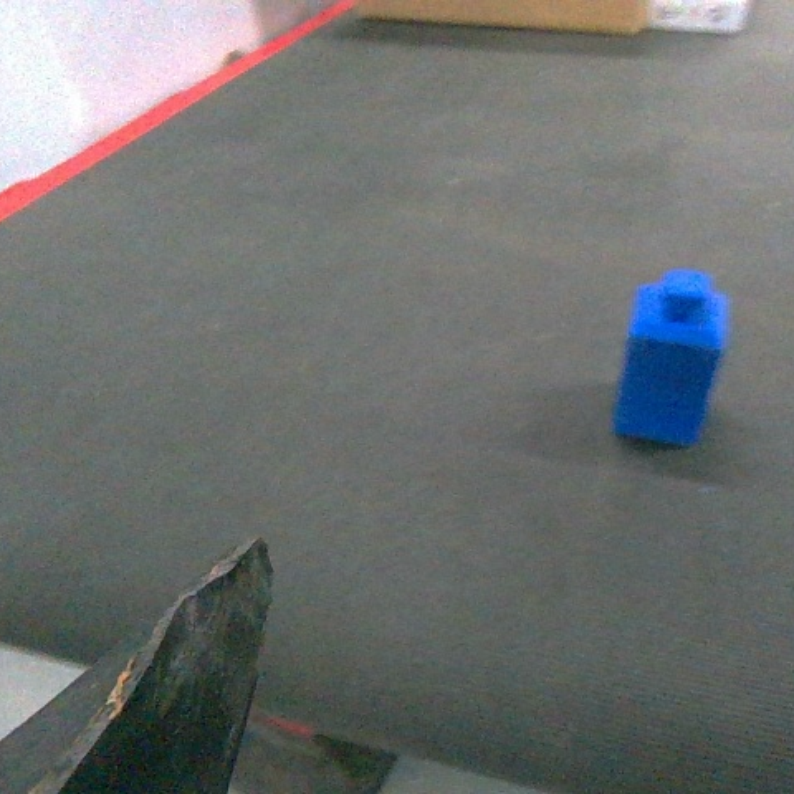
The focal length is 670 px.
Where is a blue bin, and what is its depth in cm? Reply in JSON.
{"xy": [680, 323], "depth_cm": 32.9}
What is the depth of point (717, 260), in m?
0.514
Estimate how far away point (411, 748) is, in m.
0.264
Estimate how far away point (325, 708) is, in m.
0.275
